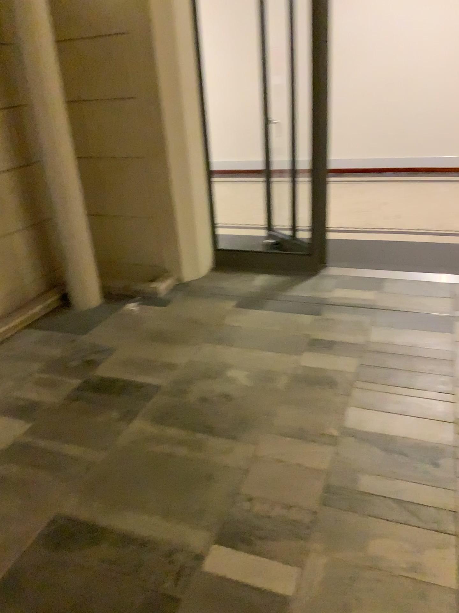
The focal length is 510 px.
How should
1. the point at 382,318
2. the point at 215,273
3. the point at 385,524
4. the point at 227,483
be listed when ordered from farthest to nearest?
the point at 215,273 → the point at 382,318 → the point at 227,483 → the point at 385,524

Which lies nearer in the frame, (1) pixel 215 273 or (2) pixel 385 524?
(2) pixel 385 524

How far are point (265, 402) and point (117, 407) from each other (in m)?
0.71

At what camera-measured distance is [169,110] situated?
3424 mm

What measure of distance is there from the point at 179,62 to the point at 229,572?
9.86ft

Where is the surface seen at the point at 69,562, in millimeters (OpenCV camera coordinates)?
(-518, 854, 1655)

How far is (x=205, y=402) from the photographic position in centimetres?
243

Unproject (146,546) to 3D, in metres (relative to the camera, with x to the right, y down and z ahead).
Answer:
(-0.28, 0.82, 1.69)

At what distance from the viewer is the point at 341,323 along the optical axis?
3064 mm

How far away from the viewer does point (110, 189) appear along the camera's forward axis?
3805 millimetres

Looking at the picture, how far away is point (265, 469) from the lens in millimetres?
1985

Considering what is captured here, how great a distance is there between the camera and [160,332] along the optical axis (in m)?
3.13

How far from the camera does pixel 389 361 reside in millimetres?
2637

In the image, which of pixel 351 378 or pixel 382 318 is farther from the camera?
pixel 382 318

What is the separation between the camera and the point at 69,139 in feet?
12.1

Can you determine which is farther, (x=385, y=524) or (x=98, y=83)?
(x=98, y=83)

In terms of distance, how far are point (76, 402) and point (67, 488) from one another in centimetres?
60

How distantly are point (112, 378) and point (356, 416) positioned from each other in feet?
4.13

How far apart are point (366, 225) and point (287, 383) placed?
110 inches

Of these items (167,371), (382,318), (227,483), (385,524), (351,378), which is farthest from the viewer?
(382,318)

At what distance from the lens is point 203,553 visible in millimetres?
1658

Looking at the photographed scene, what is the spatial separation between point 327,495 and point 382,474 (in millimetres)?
240

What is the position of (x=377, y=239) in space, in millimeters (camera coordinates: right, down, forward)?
(1315, -530, 4480)
